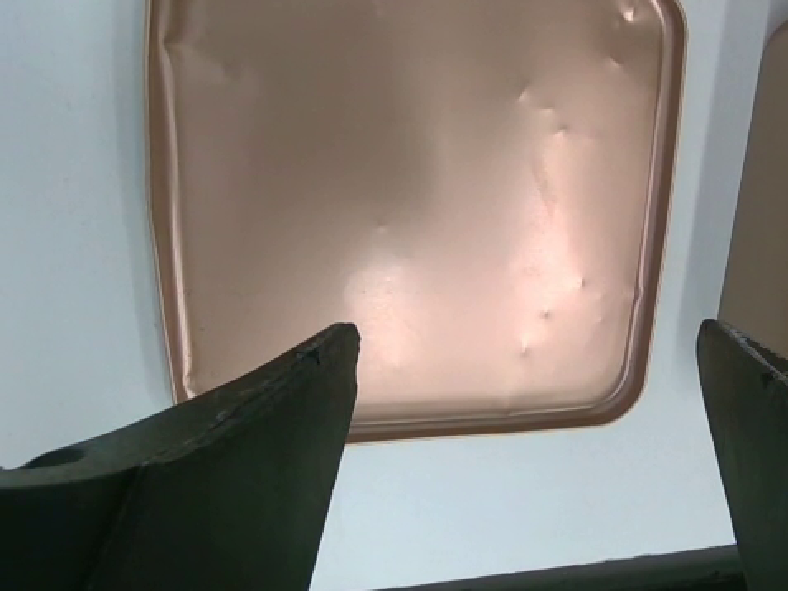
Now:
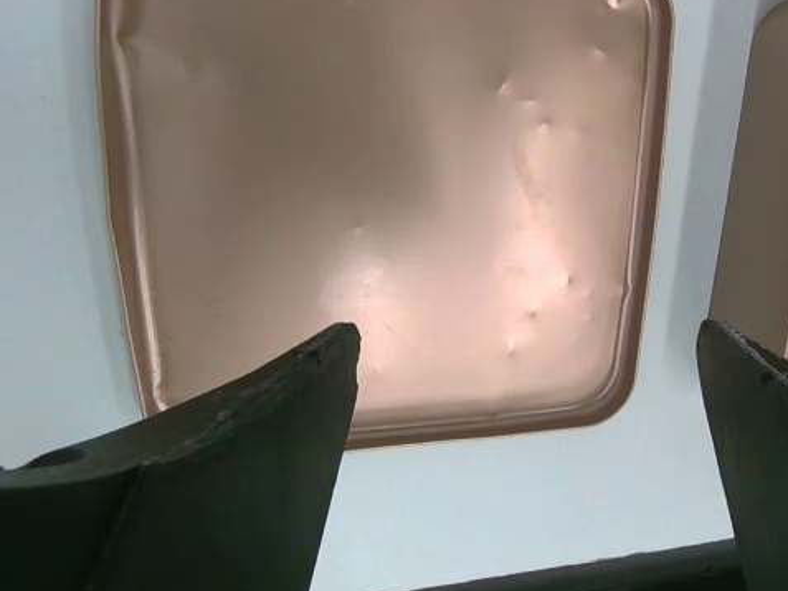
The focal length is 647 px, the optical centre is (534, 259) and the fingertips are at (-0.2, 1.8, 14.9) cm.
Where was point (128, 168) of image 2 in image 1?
[169, 166]
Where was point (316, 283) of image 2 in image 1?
[340, 278]
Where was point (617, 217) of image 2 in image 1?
[629, 222]
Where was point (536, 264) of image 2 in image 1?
[550, 267]
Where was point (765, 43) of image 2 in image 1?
[774, 58]
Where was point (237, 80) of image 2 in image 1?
[271, 84]
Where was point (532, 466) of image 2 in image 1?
[543, 464]
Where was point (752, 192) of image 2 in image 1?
[760, 201]
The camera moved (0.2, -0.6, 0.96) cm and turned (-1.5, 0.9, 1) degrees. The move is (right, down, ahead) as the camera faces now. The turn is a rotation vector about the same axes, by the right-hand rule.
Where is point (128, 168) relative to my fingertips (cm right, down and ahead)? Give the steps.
Same point in image 1: (169, 166)
Lens distortion: small, but there's too little parallax to triangulate reliably
Estimated depth ≈ 20.4 cm
Right of the camera ≈ -13.0 cm
Down from the camera ≈ -2.9 cm
Offset = (right, down, depth) - fingertips = (-13.0, -2.9, 20.4) - (-0.2, 1.8, 14.9) = (-12.8, -4.7, 5.5) cm
Between the fingers? no
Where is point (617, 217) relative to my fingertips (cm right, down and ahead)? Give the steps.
Same point in image 1: (629, 222)
Lens distortion: small
With the camera's turn undone = (629, 222) rotated by (1.5, -0.9, -1) degrees = (618, 204)
Parallax in y = 204 - 217 = -13 px
Pixels from centre = 204 - 259 = -55 px
Depth = (focal length * move down - pixels from centre * move ahead) / parallax = (647 * (-0.6) - (-55) * 0.96) / (-13) = (-388.2 - (-52.8)) / (-13) = -335.4 / (-13) = 25.8 cm
Right of the camera = (x - centre x) * depth / focal length = (617 - 534) * 25.8 / 647 = 3.3 cm
Down from the camera = (y - centre y) * depth / focal length = (217 - 259) * 25.8 / 647 = -1.7 cm
Offset = (right, down, depth) - fingertips = (3.3, -1.7, 25.8) - (-0.2, 1.8, 14.9) = (3.5, -3.5, 10.9) cm
Between the fingers? no
